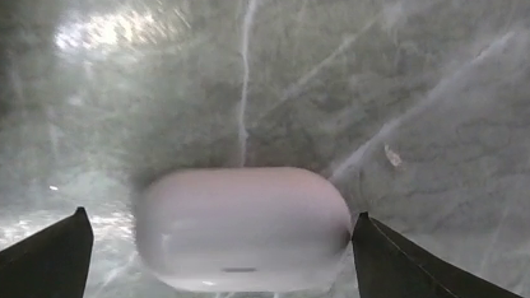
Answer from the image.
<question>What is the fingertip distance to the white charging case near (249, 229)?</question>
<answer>0.9 cm</answer>
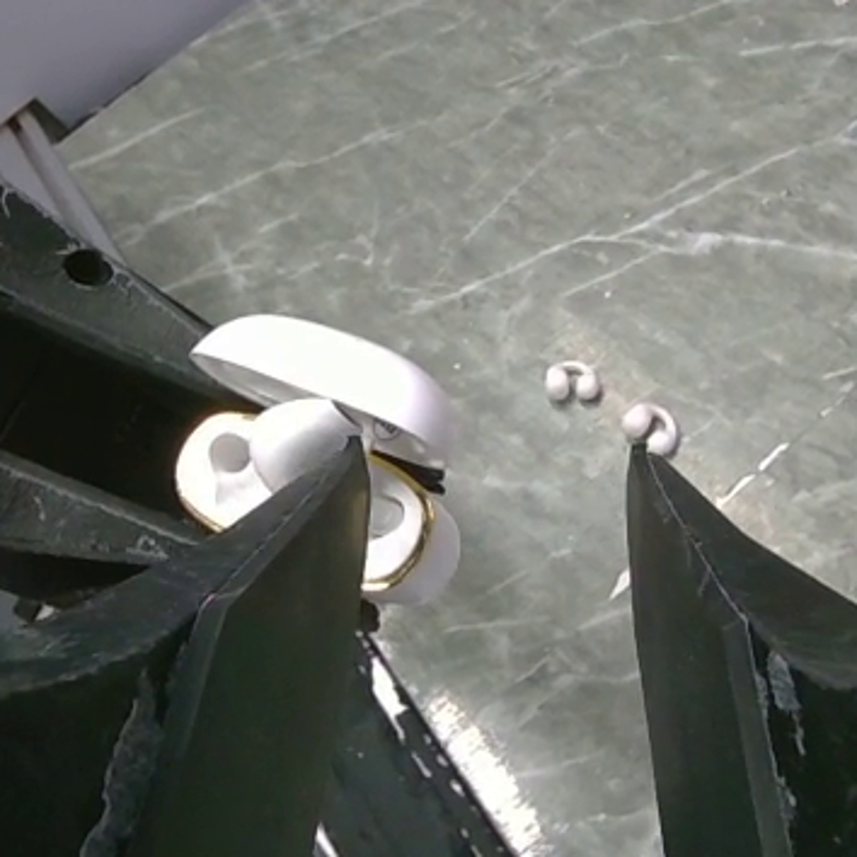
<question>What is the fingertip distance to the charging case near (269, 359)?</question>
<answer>4.7 cm</answer>
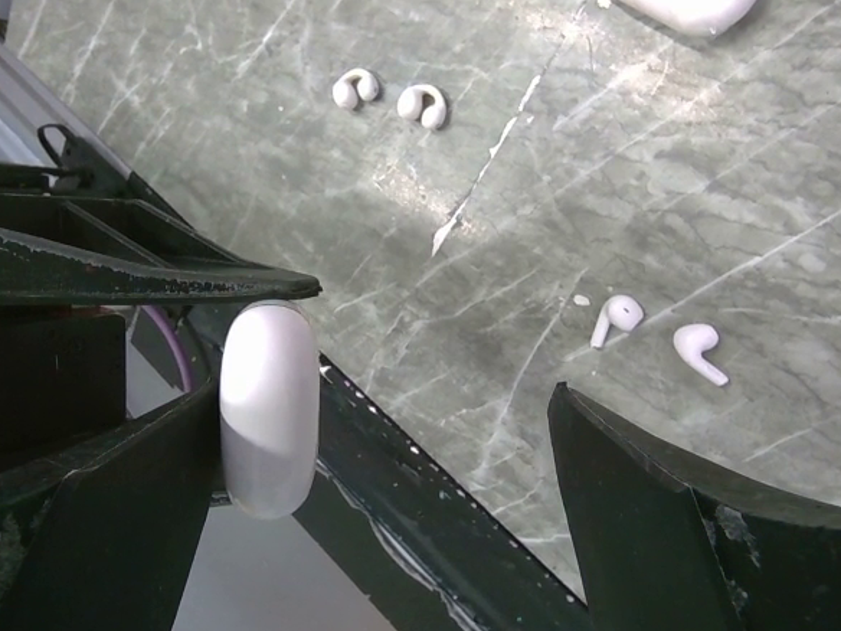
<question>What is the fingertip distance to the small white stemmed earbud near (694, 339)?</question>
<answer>17.4 cm</answer>
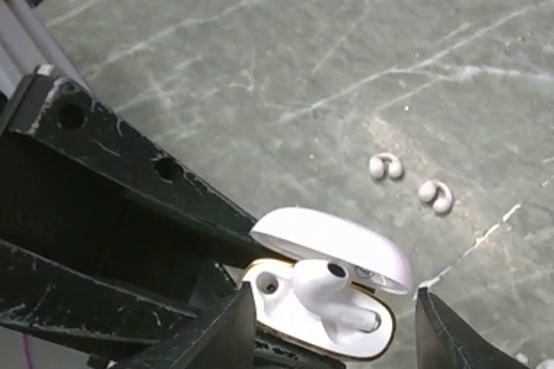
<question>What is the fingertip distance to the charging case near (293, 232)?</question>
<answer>3.4 cm</answer>
